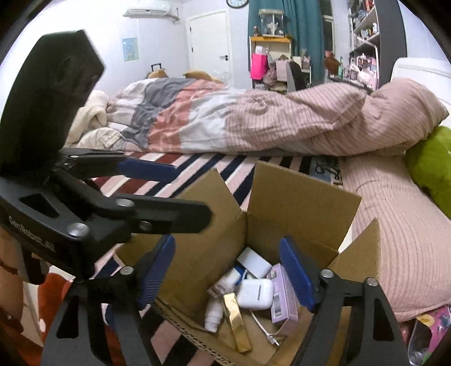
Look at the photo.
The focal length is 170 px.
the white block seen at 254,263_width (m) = 0.029
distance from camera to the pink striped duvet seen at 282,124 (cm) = 41.8
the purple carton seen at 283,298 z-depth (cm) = 17.8
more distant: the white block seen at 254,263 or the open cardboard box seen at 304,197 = white block
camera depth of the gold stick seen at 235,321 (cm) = 17.5
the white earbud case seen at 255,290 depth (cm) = 19.3
